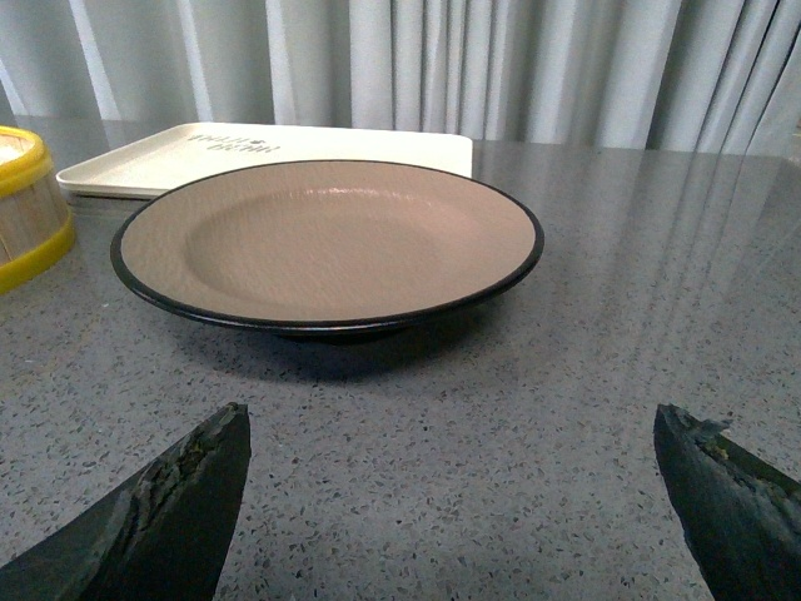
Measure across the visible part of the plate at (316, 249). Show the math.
Real size ≈ 20.5 cm
Opposite edges: (112, 248), (542, 248)
Size in the image = 542 - 112 = 430 px
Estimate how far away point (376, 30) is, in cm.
62.3
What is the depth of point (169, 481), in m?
0.074
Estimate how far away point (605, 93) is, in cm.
66.0
